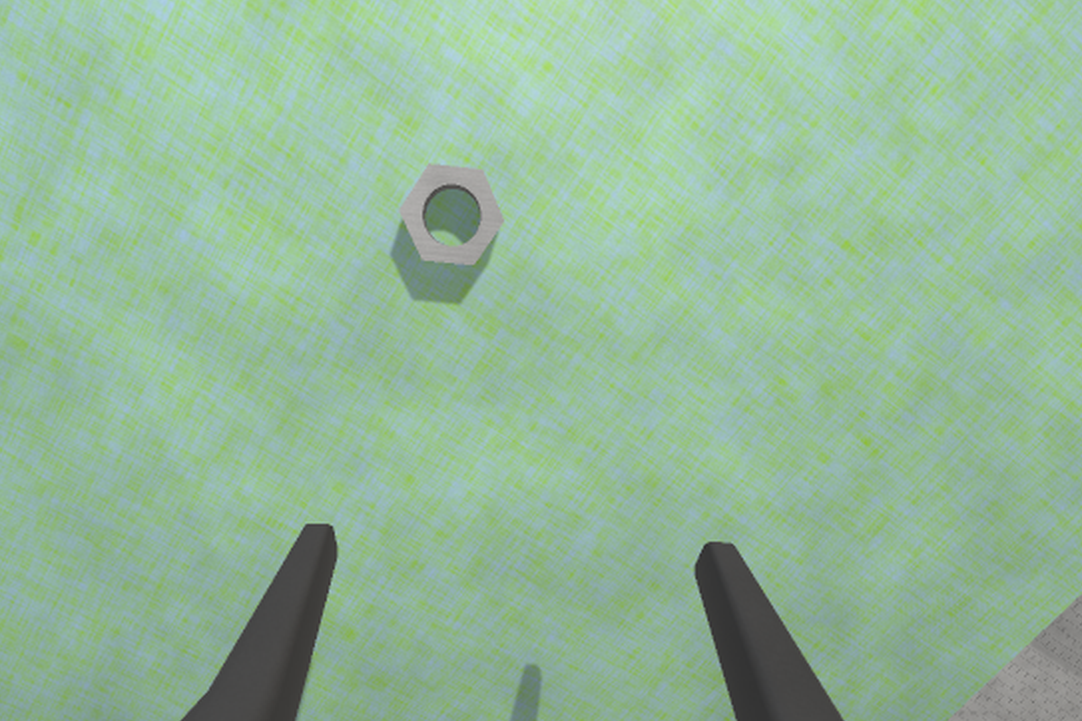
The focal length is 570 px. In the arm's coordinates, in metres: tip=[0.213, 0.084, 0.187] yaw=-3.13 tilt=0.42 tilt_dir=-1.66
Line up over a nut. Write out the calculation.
Nut: at (427, 188)
Spot straight below the gripper: (494, 420)
Offset right in the picture ≈ -0.028 m
Offset up in the picture ≈ 0.088 m
Picture right, in the arm's axes = (cos(yaw), sin(yaw)) = (cos(-3.13), sin(-3.13)) = (-1.000, -0.012)
Picture up, in the arm's axes = (-sin(yaw), cos(yaw)) = (0.012, -1.000)
Move = offset right × picture right + offset up × picture up = -0.028 × (-1.000, -0.012) + 0.088 × (0.012, -1.000) = (0.029, -0.088) m
Target = tip + move = (0.213, 0.084) + (0.029, -0.088) = (0.242, -0.004) m
Length of the move = √(0.029² + (-0.088)²) = 0.093 m
Lined up before the move (within 0.02 m)? 0.093 ≥ 0.02, so no
